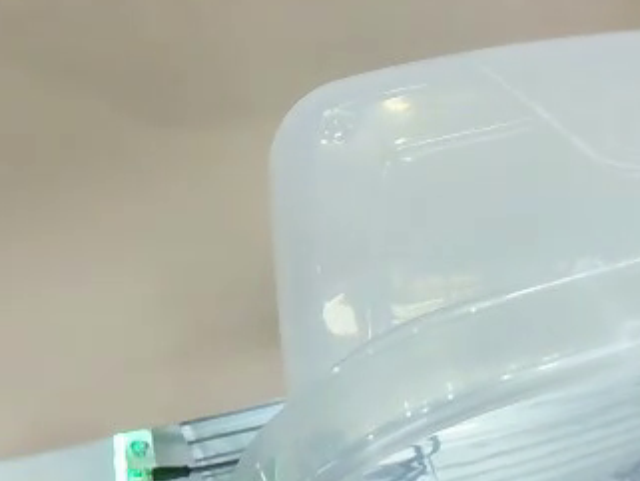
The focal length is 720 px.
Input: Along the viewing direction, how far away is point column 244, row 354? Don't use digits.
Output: Forty centimetres.
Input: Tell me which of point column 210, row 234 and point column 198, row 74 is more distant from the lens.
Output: Point column 210, row 234.
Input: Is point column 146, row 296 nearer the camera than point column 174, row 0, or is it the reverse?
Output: Point column 174, row 0.
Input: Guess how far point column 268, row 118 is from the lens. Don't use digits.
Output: Thirty-two centimetres.
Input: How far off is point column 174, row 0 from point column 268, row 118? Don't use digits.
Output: Seven centimetres.
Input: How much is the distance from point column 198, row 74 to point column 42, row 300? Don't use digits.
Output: Fifteen centimetres.
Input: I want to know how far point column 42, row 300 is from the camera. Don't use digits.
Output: Thirty-five centimetres.
